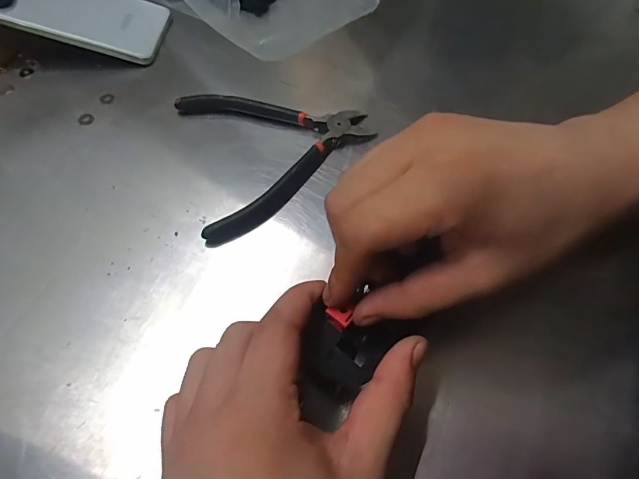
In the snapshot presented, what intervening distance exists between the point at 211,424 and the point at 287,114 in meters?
0.227

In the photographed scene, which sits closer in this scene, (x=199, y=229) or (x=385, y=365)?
(x=385, y=365)

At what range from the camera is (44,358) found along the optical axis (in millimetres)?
277

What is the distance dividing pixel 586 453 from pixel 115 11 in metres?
0.580

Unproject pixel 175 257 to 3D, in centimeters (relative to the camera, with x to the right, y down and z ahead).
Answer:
(-9.1, 1.1, 24.6)

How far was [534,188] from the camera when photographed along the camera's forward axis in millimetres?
143

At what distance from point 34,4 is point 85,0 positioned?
1.54 inches

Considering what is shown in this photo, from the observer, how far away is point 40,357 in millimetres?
276

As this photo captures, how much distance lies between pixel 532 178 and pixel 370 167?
0.202 ft

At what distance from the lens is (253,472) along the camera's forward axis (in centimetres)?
12.4

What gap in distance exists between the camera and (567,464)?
35.1cm

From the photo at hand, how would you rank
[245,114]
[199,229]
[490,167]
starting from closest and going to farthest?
[490,167] < [199,229] < [245,114]

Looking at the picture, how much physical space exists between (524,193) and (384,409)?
0.101 metres

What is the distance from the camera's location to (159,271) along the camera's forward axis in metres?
0.240

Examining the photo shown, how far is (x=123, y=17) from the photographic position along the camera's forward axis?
1.136 ft

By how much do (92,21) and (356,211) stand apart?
0.326 meters

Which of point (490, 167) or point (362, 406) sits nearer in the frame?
point (490, 167)

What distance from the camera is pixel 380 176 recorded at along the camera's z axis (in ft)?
0.518

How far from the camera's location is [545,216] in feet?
0.485

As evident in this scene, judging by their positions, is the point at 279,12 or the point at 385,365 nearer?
the point at 385,365

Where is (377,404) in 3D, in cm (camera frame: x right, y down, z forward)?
(2.4, 6.8, 16.0)

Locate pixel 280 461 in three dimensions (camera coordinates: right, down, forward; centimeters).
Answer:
(-1.3, 7.3, 12.7)

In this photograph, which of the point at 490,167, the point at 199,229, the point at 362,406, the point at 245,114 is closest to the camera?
the point at 490,167
